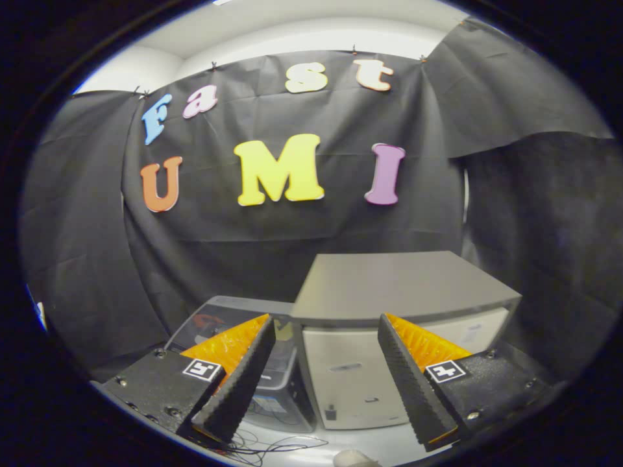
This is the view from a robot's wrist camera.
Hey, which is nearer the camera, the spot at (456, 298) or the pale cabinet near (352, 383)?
spot at (456, 298)
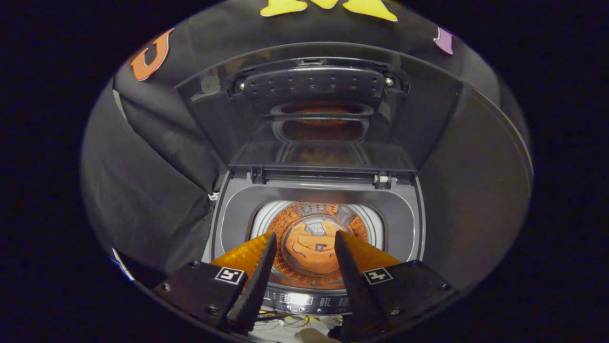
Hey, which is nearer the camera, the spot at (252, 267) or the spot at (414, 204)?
spot at (252, 267)
